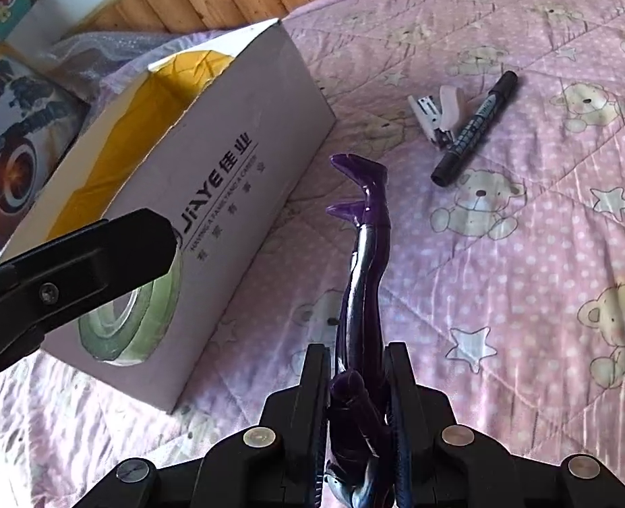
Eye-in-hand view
the surface at (371, 506) depth from viewpoint - 8.9 centimetres
the surface at (371, 506) → the surface at (234, 304) length - 23.6 centimetres
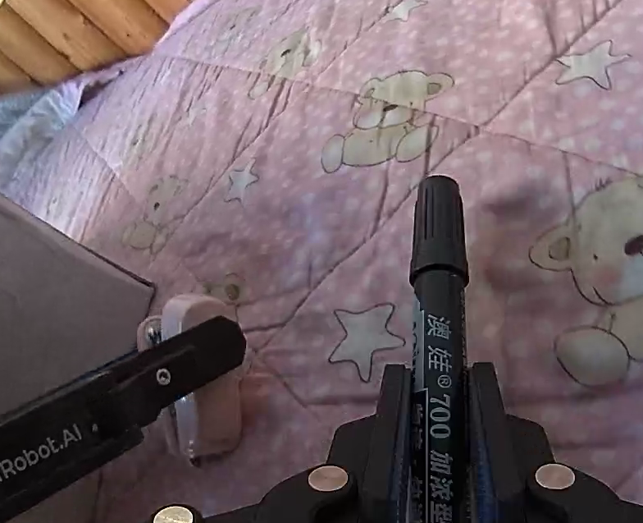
the surface at (216, 339) depth from viewpoint - 17.1 centimetres
the surface at (293, 354) → the surface at (216, 339) length - 2.9 centimetres
